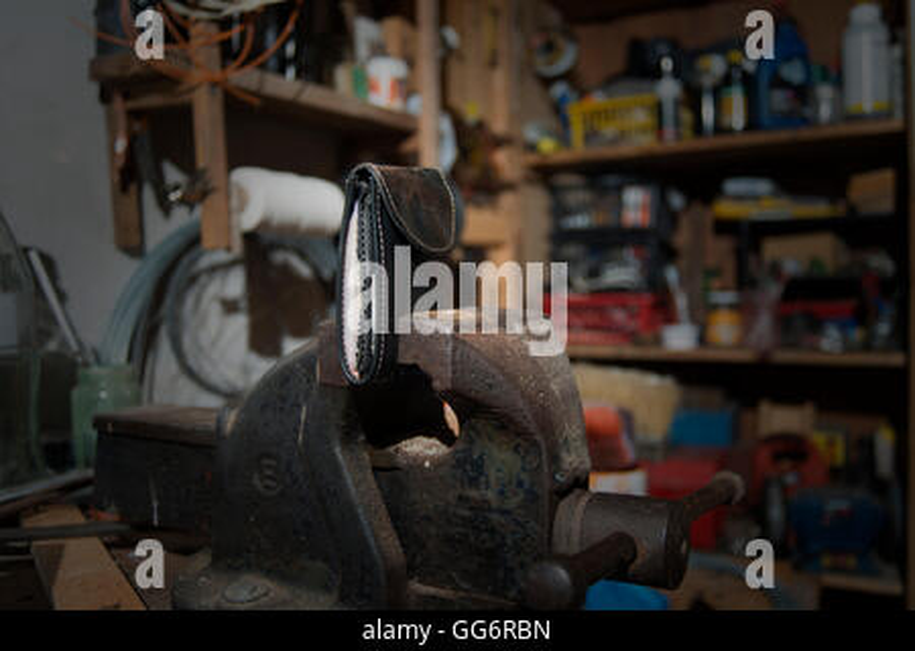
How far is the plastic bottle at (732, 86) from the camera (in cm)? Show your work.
Edge pixels: (732, 49), (732, 133)
Physical size: about 24.6 cm
Apparent size = 133 - 49 = 84 px
Focal length: about 770 px
Depth = focal length * physical size / apparent size = 770 * 24.6 / 84 = 225.5 cm
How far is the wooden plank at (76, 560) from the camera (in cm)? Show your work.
Edge pixels: (22, 519), (146, 609)
Physical size: about 17.9 cm
Apparent size = sqrt((146 - 22)^2 + (609 - 519)^2) = 153 px
Depth = focal length * physical size / apparent size = 770 * 17.9 / 153 = 90.1 cm
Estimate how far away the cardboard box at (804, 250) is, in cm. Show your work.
Edge pixels: (760, 252), (847, 252)
Physical size: about 25.7 cm
Apparent size = 847 - 760 = 87 px
Depth = focal length * physical size / apparent size = 770 * 25.7 / 87 = 227.5 cm
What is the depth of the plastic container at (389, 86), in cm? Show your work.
Edge pixels: (386, 55), (387, 108)
Physical size: about 12.1 cm
Apparent size = sqrt((387 - 386)^2 + (108 - 55)^2) = 53 px
Depth = focal length * physical size / apparent size = 770 * 12.1 / 53 = 175.8 cm
